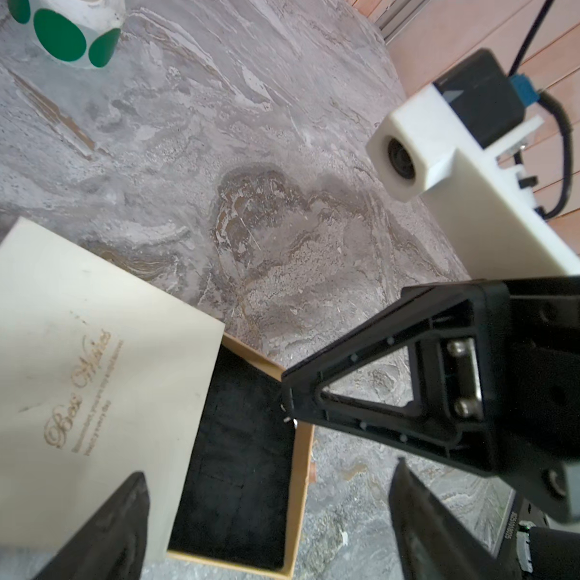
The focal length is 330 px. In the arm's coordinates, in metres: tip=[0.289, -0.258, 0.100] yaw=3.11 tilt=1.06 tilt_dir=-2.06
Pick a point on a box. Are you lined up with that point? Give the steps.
Box: pixel (250, 452)
Spot straight below the gripper: (192, 474)
Error right in the image: about 0.038 m
Error up in the image: about 0.008 m
Image right, in the arm's axes = (cos(yaw), sin(yaw)) = (cos(3.11), sin(3.11)) = (-1.000, 0.032)
Image up, in the arm's axes = (-sin(yaw), cos(yaw)) = (-0.032, -1.000)
Move = error right * image right + error up * image up = 0.038 * (-1.000, 0.032) + 0.008 * (-0.032, -1.000) = (-0.038, -0.007) m
Goal = tip + move = (0.289, -0.258) + (-0.038, -0.007) = (0.251, -0.265) m
Length of the move = sqrt((-0.038)^2 + (-0.007)^2) = 0.039 m
Lined up (within 0.02 m)? 0.039 >= 0.02, so no
